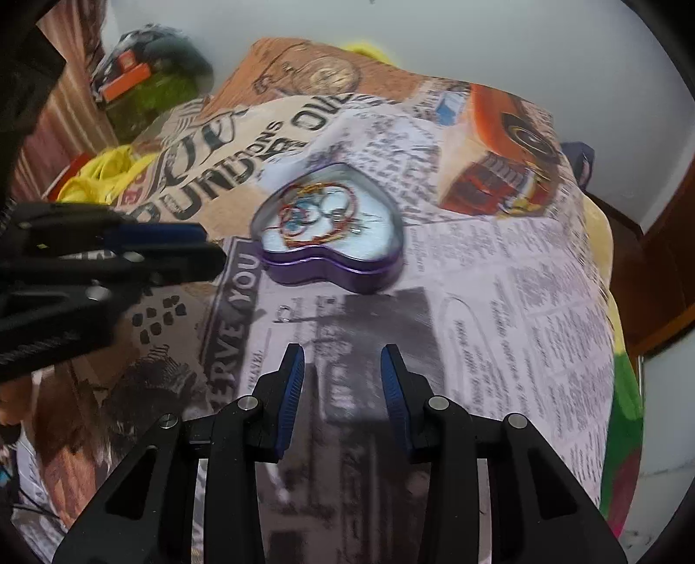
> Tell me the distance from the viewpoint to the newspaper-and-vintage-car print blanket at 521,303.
The camera is 0.156 m from the newspaper-and-vintage-car print blanket at 521,303.
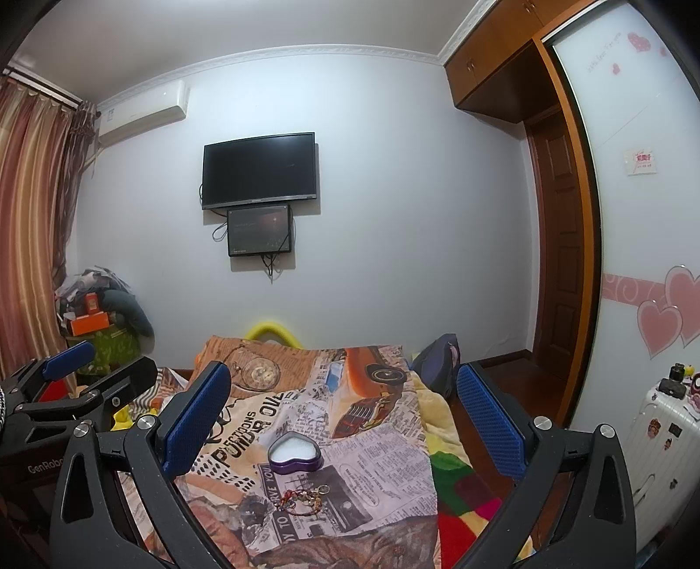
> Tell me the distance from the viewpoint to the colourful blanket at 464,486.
The camera is 0.327 m from the colourful blanket at 464,486.
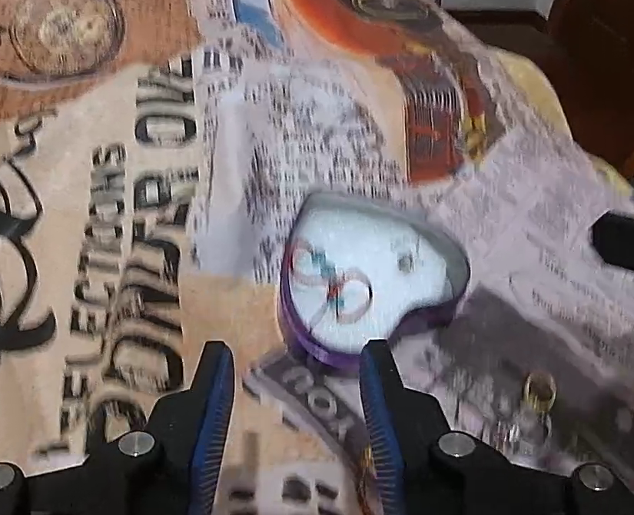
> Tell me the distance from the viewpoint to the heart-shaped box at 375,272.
The camera is 0.241 m from the heart-shaped box at 375,272.
